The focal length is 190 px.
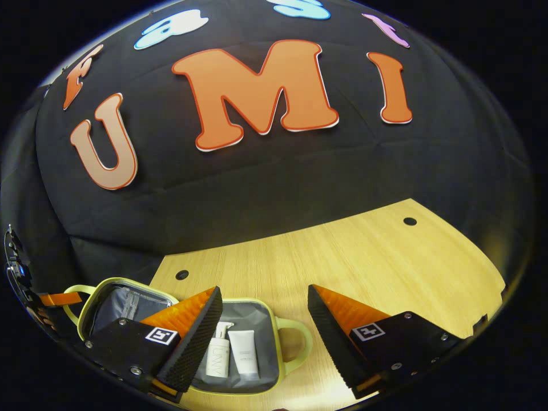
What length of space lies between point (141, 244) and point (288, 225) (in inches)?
21.87

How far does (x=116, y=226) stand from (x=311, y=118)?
0.737 m

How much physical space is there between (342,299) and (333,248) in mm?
466

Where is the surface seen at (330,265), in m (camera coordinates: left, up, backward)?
(-0.166, -0.194, -0.488)

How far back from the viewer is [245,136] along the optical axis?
400 millimetres

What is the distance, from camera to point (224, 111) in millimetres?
351

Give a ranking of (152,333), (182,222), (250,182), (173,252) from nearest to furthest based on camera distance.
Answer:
(152,333), (250,182), (182,222), (173,252)

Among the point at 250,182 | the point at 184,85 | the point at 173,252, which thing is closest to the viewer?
the point at 184,85

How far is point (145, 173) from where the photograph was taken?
0.402 meters

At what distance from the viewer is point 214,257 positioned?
0.614m

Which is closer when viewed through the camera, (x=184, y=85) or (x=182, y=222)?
(x=184, y=85)

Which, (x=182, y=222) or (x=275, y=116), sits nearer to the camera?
(x=275, y=116)

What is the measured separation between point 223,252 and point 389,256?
564mm

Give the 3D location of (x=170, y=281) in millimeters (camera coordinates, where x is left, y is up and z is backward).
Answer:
(359, -304, -519)

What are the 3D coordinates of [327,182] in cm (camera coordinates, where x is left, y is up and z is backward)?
(-16.0, 7.8, -52.9)

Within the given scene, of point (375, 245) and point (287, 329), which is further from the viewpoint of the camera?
point (375, 245)

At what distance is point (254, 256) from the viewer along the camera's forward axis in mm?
590

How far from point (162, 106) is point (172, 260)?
0.624m

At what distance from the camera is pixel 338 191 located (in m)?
0.560

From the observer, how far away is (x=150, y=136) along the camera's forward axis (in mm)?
347

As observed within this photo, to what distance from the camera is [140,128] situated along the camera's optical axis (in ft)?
1.069

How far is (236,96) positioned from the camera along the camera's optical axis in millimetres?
333

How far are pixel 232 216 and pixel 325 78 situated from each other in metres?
0.517
